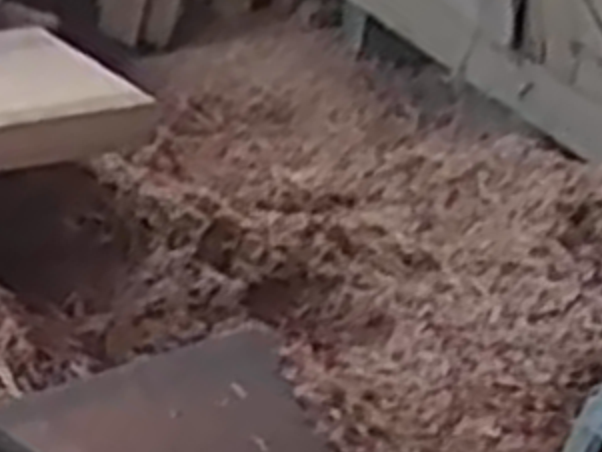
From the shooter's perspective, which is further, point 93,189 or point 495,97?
point 495,97

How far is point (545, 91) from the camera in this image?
157.8 cm

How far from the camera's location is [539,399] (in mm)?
1246

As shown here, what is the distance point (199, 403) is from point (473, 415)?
1.014ft

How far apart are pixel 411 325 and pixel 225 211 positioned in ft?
0.648

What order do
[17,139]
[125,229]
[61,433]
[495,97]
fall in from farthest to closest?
1. [495,97]
2. [125,229]
3. [17,139]
4. [61,433]

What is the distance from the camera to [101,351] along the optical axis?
1.147 metres

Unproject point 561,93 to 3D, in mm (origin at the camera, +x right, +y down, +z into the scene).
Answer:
(266, -137, 1551)

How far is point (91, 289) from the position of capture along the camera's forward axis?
48.73 inches

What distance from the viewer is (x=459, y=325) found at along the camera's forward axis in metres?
1.338

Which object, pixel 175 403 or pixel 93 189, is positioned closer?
pixel 175 403

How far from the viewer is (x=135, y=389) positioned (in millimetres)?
1011

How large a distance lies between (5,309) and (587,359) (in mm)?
489

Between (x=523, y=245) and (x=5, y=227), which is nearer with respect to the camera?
(x=5, y=227)

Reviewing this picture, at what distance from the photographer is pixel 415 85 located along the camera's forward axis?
185.7 centimetres

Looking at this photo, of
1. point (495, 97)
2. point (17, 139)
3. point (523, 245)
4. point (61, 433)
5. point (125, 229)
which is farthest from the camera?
point (495, 97)

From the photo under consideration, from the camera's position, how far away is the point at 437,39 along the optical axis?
69.66 inches

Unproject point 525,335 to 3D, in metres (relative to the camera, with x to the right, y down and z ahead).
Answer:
(0.196, 0.096, 1.325)

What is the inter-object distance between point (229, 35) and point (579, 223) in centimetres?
72.1

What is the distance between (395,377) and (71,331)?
285mm

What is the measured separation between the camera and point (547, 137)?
5.225 feet

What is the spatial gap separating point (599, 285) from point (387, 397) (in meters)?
0.262

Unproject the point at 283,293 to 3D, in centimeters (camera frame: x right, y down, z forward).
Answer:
(-1.6, 5.8, 132.7)
